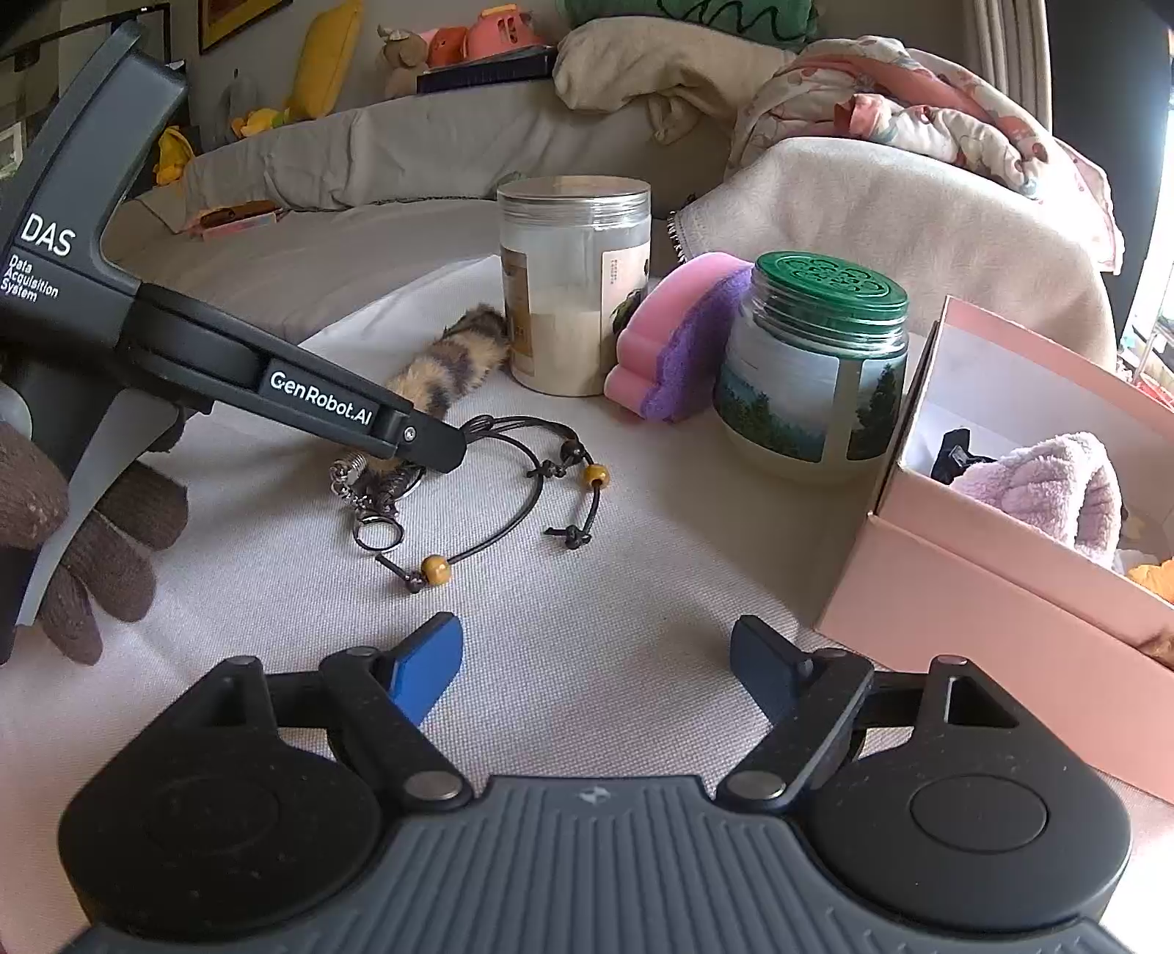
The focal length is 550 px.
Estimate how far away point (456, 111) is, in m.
0.953
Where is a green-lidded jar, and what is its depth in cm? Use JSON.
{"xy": [813, 372], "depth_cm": 18.7}
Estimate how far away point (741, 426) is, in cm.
21.7
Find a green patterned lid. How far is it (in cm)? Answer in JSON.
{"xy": [841, 296], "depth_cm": 17.6}
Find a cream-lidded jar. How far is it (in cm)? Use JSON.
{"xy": [572, 233], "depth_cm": 22.1}
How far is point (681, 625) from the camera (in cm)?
17.0
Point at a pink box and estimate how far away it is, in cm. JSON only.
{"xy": [939, 574], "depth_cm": 12.5}
